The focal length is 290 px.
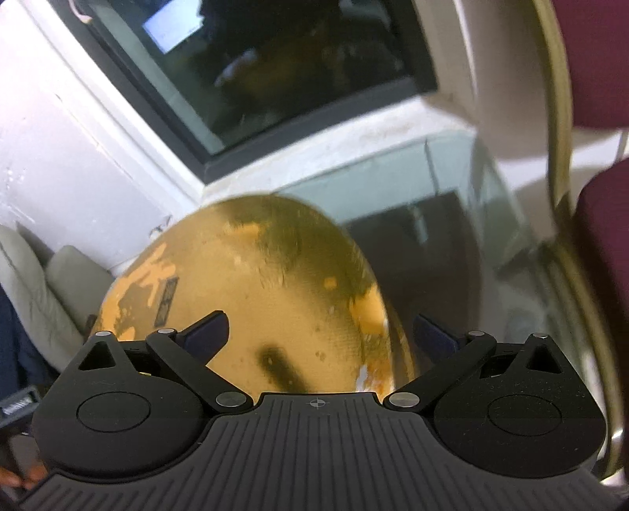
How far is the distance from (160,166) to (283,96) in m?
0.247

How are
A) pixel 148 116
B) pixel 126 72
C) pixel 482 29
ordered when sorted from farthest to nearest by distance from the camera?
pixel 148 116 → pixel 126 72 → pixel 482 29

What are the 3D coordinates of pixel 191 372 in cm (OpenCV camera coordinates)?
(-3.4, 3.1, 6.7)

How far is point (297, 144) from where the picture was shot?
51.4cm

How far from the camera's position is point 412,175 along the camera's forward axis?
0.400 m

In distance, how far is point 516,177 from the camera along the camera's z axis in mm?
368

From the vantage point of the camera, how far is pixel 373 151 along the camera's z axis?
43.8 cm

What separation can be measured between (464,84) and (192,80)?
1.384ft

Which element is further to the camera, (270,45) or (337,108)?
(337,108)

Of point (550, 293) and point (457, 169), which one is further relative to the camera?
point (457, 169)

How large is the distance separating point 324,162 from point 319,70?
0.158 meters

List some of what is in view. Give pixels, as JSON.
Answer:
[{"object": "maroon chair", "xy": [602, 256]}, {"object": "glass table", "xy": [433, 220]}]

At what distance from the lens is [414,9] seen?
302 mm

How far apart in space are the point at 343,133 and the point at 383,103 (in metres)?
0.090

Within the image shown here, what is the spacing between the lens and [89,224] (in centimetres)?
44.2

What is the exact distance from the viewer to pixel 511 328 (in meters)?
0.249

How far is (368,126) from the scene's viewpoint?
0.465 meters

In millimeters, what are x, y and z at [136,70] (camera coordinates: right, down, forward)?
(-306, -303, 343)
